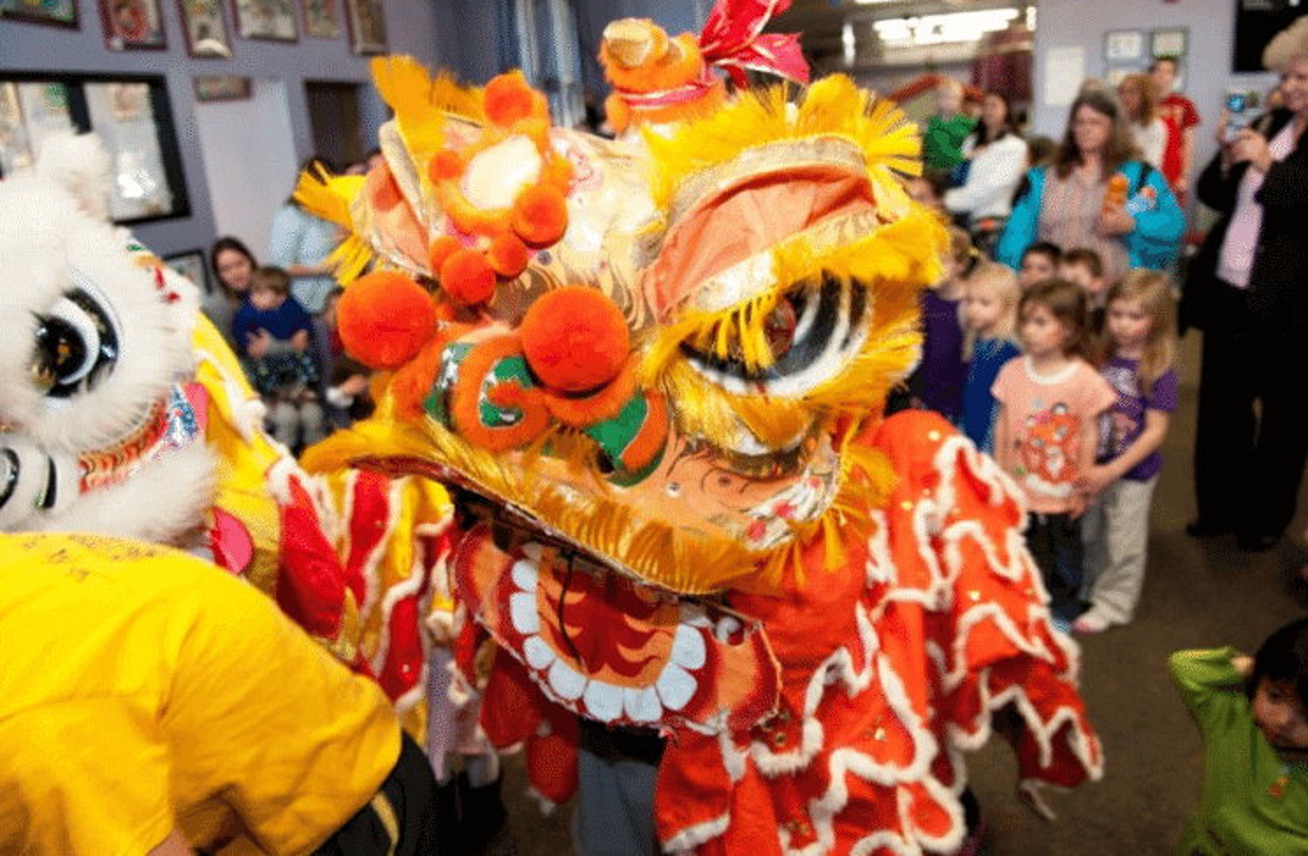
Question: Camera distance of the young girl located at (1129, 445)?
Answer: approx. 4.44 m

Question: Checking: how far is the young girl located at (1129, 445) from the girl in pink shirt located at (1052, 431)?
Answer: approx. 0.34 m

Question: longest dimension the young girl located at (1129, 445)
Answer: approx. 1.10 m

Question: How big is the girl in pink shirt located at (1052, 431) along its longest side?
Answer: approx. 1.02 m

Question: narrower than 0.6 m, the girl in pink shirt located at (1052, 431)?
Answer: yes

